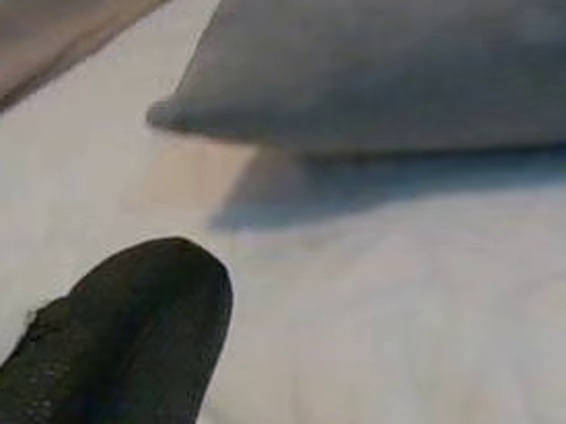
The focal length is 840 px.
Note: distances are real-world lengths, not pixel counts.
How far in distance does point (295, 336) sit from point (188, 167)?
20.5 centimetres

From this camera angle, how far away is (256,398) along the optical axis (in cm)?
42.7

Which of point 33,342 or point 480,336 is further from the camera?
point 480,336

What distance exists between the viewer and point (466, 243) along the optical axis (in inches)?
17.26

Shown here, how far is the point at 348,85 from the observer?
44.4 cm

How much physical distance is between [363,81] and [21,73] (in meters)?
0.501

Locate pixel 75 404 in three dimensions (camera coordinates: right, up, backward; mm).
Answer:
(-16, -15, -70)

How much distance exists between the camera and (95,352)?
7.6 centimetres

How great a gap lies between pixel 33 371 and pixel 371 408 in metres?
0.331

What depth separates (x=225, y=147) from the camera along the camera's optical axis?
2.005ft

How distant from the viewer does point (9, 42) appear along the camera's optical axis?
0.839 meters

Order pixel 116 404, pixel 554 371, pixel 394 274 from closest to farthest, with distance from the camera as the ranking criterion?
pixel 116 404, pixel 554 371, pixel 394 274

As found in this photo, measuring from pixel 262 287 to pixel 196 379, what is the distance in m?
0.386

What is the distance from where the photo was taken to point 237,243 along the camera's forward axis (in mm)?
517

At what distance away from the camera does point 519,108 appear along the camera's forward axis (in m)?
0.425

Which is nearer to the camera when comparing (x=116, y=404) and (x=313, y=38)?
(x=116, y=404)

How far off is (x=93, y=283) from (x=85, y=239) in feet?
1.661

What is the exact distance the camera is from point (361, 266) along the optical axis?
45.9cm

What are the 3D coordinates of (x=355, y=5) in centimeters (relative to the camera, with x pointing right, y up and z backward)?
(3.8, 10.7, -43.7)

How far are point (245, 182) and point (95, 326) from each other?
0.485 m

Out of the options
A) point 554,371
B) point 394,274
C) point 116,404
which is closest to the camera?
point 116,404

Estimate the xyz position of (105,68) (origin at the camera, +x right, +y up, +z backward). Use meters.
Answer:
(-0.161, 0.132, -0.818)

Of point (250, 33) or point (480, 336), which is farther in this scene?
point (250, 33)
